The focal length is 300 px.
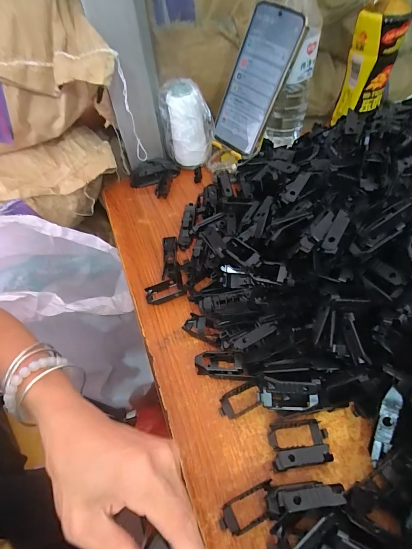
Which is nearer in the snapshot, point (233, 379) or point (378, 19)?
point (233, 379)

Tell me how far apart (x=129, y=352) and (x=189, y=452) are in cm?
58.6

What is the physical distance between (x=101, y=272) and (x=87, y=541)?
1.757 feet

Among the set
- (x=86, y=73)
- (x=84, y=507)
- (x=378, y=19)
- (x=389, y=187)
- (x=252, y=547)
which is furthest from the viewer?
(x=378, y=19)

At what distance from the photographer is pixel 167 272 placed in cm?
37.9

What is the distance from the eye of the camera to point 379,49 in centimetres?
45.1

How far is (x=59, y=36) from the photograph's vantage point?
1.236ft

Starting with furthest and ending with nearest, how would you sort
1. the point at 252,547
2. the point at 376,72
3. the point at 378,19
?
1. the point at 376,72
2. the point at 378,19
3. the point at 252,547

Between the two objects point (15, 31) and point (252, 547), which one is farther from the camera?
point (15, 31)

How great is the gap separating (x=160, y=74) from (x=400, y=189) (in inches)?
15.59

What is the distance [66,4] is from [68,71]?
4.16 inches

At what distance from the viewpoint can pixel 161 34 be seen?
450 mm

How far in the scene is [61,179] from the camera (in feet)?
1.58

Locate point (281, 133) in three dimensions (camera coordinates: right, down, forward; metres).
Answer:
(0.125, -0.231, 0.523)

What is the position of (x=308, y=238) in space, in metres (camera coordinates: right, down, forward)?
(0.092, -0.031, 0.275)

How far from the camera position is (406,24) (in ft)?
1.44

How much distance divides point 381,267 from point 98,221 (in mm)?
567

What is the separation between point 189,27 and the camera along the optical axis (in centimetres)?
46.2

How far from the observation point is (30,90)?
0.39 meters

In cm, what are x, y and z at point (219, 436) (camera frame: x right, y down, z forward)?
(1.3, 14.7, 26.4)

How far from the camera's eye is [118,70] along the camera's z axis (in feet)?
1.27

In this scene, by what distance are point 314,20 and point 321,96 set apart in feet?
0.71

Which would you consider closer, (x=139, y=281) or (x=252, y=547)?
(x=252, y=547)
